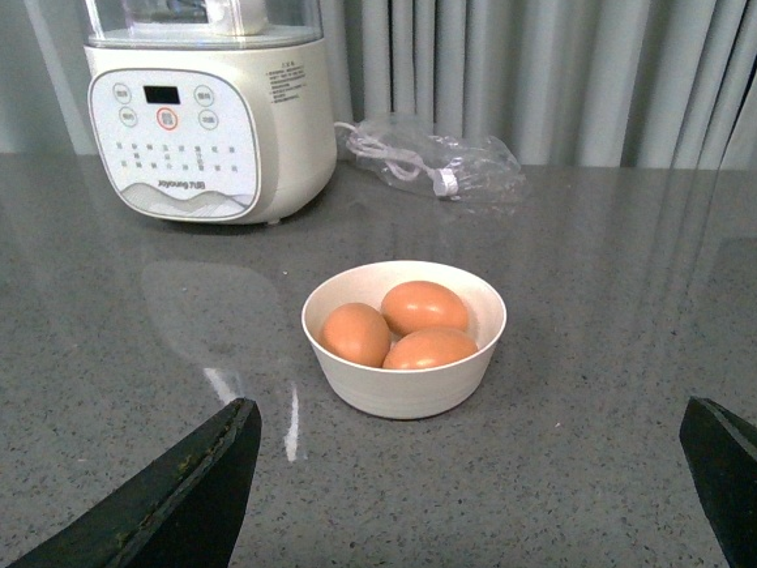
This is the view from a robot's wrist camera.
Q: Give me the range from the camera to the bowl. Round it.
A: about 27 centimetres
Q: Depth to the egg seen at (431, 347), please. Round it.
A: about 28 centimetres
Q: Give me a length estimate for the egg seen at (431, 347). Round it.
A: about 5 centimetres
